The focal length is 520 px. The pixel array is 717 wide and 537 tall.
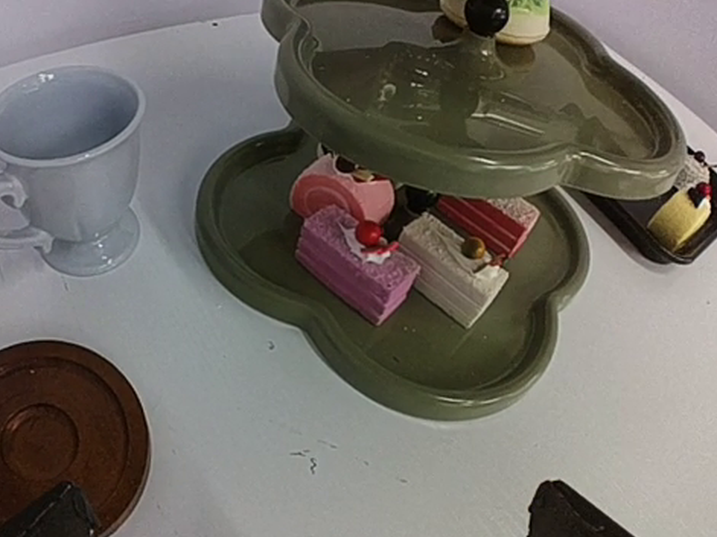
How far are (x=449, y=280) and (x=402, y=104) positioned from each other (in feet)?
0.399

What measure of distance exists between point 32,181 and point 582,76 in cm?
29.9

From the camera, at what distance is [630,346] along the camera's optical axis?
0.338m

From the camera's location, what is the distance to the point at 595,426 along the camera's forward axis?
0.947ft

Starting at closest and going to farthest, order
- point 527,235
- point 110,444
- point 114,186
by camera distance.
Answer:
point 110,444 → point 114,186 → point 527,235

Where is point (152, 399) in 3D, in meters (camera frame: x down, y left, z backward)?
(0.066, 0.102, -0.238)

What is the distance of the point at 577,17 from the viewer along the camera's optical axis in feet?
2.671

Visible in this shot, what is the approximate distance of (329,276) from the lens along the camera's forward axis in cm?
29.6

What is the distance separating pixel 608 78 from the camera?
0.897 feet

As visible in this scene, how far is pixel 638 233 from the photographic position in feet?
1.315

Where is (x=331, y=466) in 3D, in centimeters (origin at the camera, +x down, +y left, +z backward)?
(9.7, 1.2, -24.0)

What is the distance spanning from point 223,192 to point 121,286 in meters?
0.093

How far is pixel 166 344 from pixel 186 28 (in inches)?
14.51

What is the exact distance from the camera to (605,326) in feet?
1.129

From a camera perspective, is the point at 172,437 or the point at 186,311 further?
the point at 186,311

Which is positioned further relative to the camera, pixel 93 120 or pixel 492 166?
pixel 93 120

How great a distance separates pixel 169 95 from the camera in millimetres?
394

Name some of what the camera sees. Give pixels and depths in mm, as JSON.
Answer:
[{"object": "green-white cake", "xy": [527, 17], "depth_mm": 259}, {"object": "brown saucer", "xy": [41, 431], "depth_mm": 205}, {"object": "pale mug", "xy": [63, 169], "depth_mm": 201}]
